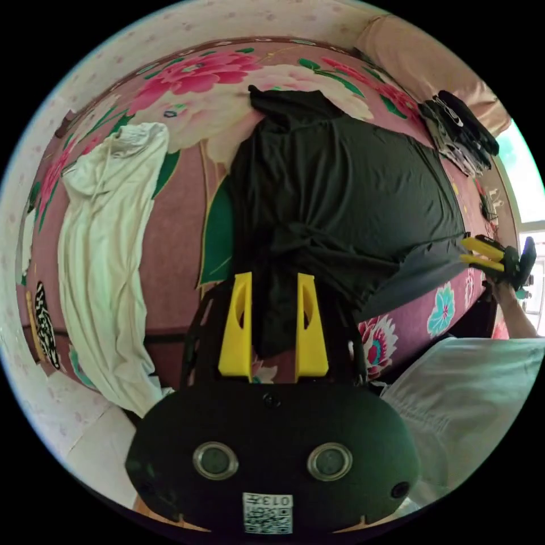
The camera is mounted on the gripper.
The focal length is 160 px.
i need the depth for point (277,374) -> 20.6 cm
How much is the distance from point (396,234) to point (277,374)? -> 29.6 cm
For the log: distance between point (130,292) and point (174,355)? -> 11.2 cm
